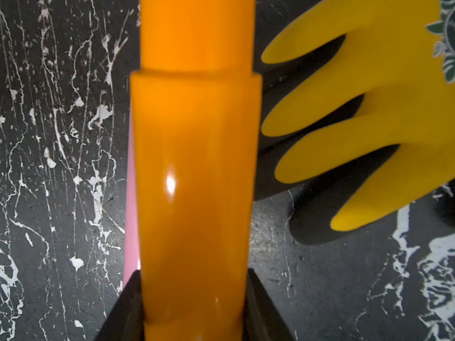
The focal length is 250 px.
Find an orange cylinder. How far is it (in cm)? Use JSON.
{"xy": [195, 85], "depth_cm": 5.8}
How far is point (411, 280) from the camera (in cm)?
14.7
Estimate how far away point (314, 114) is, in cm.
12.2
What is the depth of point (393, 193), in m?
0.12
